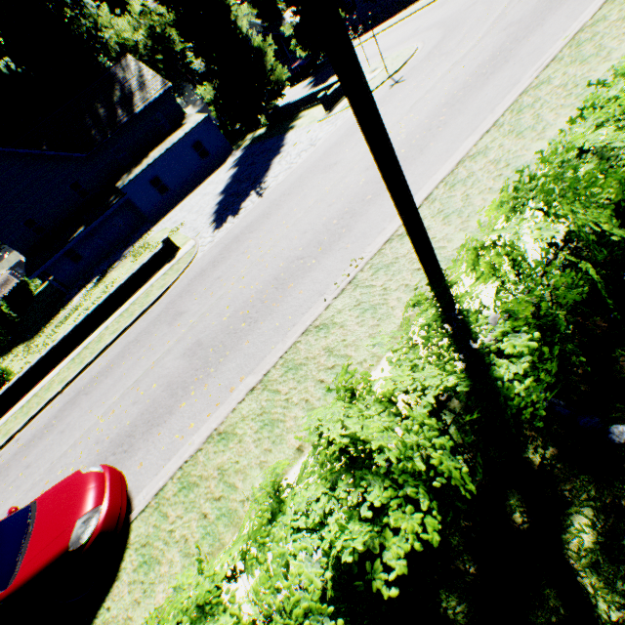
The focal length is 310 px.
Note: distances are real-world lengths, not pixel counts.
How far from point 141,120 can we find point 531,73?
32787 millimetres

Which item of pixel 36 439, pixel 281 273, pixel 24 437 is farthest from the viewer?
pixel 24 437

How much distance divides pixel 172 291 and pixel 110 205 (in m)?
19.2

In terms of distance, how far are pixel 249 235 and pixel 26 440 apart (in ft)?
34.7

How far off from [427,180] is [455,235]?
9.01 feet

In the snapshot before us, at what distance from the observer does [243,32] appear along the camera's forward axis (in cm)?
2155

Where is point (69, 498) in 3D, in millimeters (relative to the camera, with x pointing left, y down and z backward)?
(4159, 3188, -5355)

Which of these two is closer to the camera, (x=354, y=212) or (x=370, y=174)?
(x=354, y=212)

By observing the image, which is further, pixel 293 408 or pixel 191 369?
pixel 191 369

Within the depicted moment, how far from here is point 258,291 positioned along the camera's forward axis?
873cm

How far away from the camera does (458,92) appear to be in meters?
10.2

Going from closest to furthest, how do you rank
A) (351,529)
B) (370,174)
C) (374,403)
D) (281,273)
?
(351,529), (374,403), (281,273), (370,174)

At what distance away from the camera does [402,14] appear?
1072 inches

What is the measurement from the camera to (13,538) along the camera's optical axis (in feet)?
16.7

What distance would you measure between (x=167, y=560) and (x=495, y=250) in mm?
6168

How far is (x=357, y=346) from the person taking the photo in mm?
5297

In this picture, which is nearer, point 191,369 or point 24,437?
point 191,369

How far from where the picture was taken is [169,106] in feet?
99.8

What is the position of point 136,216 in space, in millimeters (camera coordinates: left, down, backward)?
(17830, -9730, -31609)

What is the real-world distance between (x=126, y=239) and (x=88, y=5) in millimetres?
24390

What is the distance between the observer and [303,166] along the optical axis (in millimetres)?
14102

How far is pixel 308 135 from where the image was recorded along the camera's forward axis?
57.3 feet

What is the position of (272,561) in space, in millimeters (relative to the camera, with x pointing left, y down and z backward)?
(288, 1811, -2277)
